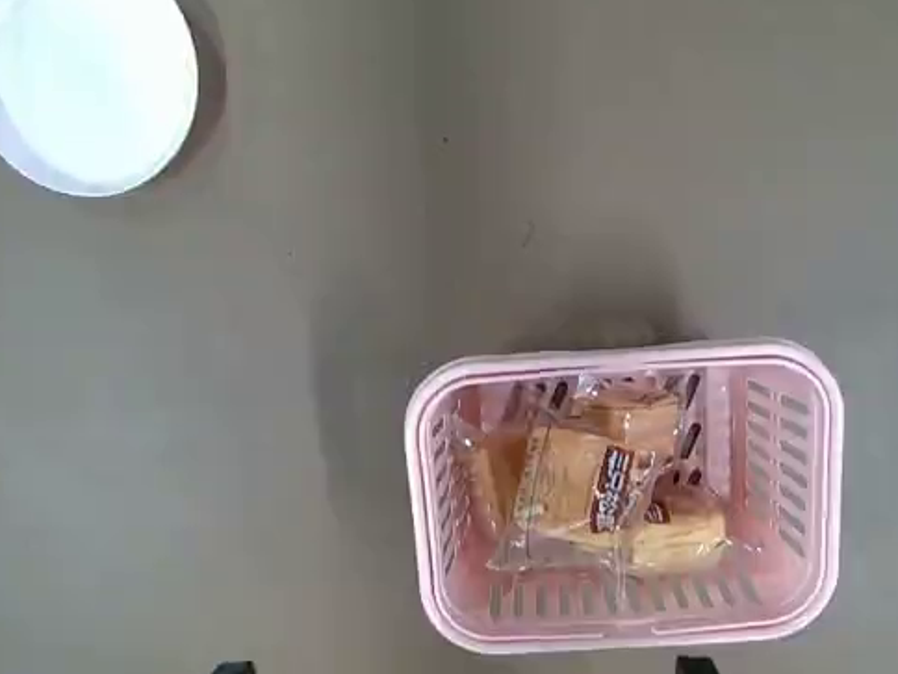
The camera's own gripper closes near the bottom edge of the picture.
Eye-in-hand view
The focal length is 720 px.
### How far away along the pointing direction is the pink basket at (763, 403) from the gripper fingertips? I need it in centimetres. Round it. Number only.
38

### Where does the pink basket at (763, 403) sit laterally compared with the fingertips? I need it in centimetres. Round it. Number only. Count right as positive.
19

